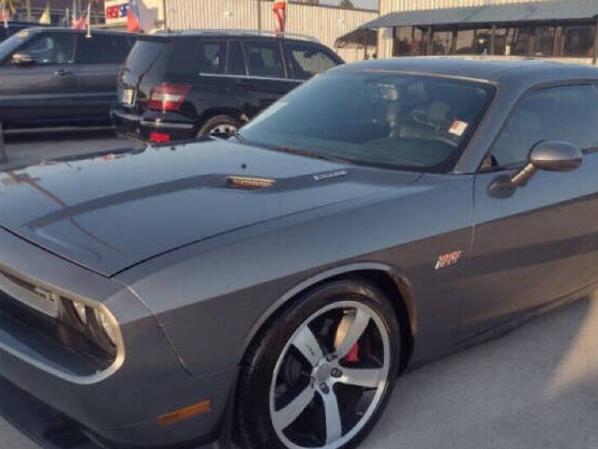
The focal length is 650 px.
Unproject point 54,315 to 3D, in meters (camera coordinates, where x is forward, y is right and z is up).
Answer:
(2.15, -0.80, -0.30)

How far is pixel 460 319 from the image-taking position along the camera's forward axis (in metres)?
2.85

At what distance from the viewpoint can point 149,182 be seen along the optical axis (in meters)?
2.68

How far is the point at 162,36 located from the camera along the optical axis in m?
7.84

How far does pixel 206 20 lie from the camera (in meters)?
36.0

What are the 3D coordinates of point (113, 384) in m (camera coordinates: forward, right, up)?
(1.92, -0.55, -0.47)

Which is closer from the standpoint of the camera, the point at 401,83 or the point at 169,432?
the point at 169,432

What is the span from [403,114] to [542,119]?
75cm

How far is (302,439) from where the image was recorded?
2463 mm

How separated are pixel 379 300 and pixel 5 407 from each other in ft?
4.64

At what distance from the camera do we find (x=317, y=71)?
902 cm

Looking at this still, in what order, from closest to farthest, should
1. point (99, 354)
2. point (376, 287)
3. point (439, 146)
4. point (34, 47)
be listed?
point (99, 354) < point (376, 287) < point (439, 146) < point (34, 47)

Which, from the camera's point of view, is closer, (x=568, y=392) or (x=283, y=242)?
(x=283, y=242)

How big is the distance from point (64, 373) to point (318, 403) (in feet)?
3.12

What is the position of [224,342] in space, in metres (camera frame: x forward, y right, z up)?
(2.06, -0.24, -0.38)

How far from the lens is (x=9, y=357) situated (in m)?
2.17

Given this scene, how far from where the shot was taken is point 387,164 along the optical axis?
2956 mm

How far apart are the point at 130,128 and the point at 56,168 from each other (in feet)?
16.1

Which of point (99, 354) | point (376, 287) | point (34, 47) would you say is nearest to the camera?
point (99, 354)

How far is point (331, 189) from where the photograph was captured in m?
2.61

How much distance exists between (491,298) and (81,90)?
8432 millimetres

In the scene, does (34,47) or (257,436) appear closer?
(257,436)

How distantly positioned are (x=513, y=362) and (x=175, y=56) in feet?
18.8
